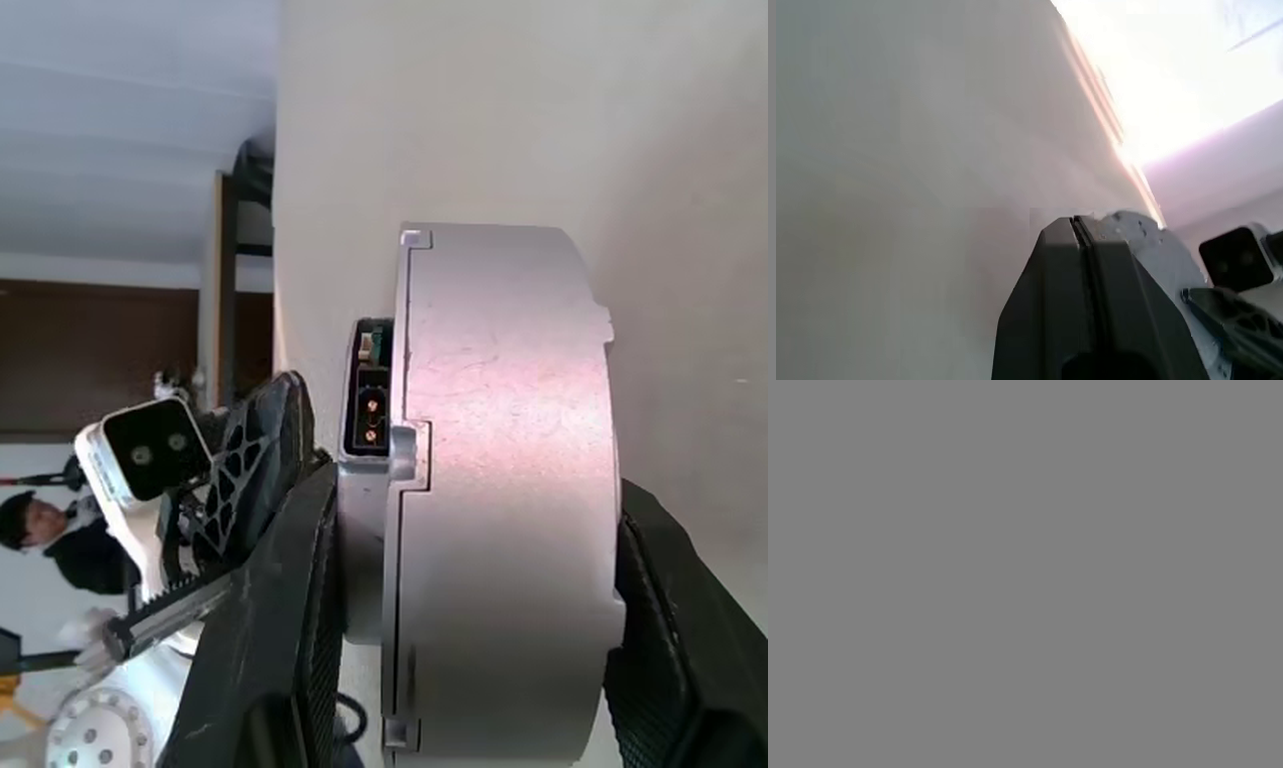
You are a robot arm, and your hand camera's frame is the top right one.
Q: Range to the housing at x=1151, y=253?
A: ~14.5 cm.
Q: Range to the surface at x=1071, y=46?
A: ~76.6 cm.
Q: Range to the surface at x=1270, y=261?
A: ~23.5 cm.
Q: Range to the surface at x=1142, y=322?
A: ~6.1 cm.
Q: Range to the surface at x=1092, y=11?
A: ~81.2 cm.
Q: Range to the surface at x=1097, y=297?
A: ~6.5 cm.
